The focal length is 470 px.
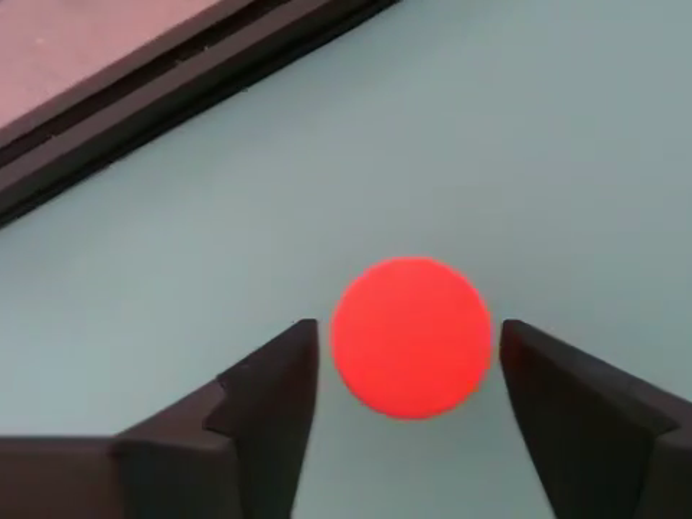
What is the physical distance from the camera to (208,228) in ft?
0.481

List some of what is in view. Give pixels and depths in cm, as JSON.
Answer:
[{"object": "upright red cylindrical block", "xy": [410, 336], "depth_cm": 8.7}]

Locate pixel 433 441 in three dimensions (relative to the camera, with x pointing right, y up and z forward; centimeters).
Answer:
(2.5, -5.2, 13.0)

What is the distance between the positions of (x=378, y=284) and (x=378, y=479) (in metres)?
0.070

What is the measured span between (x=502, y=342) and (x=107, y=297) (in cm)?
11.8

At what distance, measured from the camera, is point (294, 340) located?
9.5 centimetres

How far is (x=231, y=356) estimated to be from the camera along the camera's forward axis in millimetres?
140

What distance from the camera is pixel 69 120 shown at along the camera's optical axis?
0.462 ft

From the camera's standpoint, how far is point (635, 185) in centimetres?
13.5

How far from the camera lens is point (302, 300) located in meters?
0.140

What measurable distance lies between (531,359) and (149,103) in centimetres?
12.5

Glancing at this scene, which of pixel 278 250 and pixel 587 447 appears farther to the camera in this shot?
pixel 278 250

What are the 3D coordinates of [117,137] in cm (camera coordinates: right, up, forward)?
(-7.0, 3.7, 14.5)

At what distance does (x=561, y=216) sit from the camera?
136mm

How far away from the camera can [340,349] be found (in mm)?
88

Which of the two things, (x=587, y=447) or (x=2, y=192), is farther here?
(x=2, y=192)

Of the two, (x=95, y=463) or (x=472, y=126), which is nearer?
(x=95, y=463)

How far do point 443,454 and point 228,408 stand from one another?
0.084 metres
